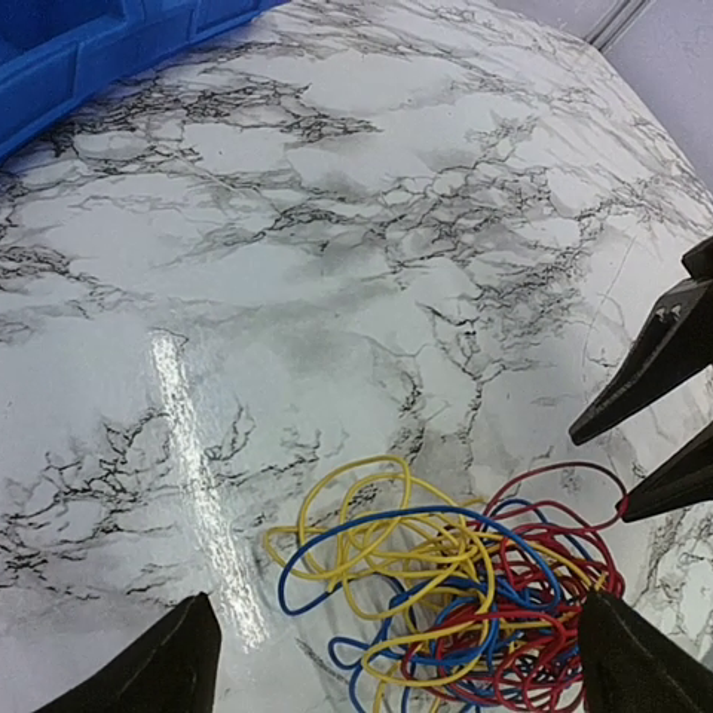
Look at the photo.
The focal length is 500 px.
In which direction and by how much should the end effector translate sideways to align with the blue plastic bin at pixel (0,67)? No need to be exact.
Just about 158 mm left.
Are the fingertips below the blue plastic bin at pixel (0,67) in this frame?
Yes.
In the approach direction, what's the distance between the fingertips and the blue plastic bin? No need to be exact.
107 mm along the approach axis.
